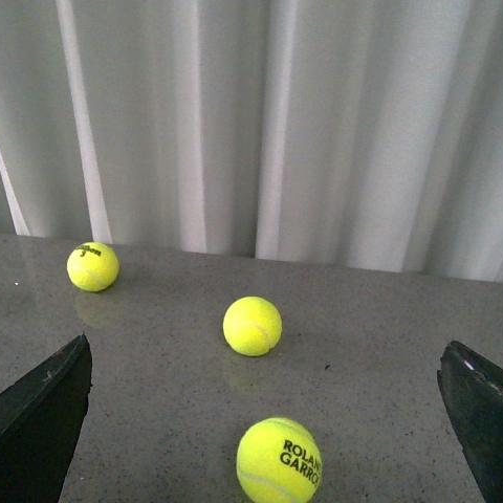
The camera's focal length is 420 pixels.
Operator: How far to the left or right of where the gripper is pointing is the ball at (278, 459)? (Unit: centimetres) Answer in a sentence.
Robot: The lateral shift required before the jaws line up with the ball at (278, 459) is 3.0 cm right.
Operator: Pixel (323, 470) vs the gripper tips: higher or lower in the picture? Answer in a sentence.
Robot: Pixel (323, 470) is lower in the picture.
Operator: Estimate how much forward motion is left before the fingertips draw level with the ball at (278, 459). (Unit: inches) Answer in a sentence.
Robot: Along where the gripper points, the separation between its tips and the ball at (278, 459) is 4.4 in.
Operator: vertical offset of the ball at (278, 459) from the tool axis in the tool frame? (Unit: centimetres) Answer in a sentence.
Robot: The gripper's vertical error to the ball at (278, 459), expressed in its own frame, is 20.8 cm down.
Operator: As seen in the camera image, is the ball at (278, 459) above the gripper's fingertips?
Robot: No.
